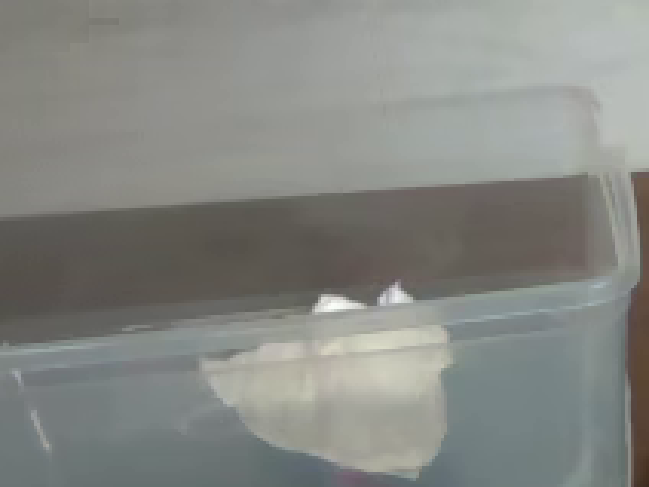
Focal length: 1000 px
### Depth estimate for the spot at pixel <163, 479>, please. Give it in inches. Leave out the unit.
13.3

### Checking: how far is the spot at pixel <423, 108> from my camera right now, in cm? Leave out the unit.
61.8

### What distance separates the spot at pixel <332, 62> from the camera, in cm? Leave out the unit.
62.0

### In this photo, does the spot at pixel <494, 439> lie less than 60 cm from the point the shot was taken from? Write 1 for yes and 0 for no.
1

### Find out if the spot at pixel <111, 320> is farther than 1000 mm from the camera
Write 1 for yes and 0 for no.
0

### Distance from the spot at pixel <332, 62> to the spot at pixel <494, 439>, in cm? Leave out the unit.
35.4

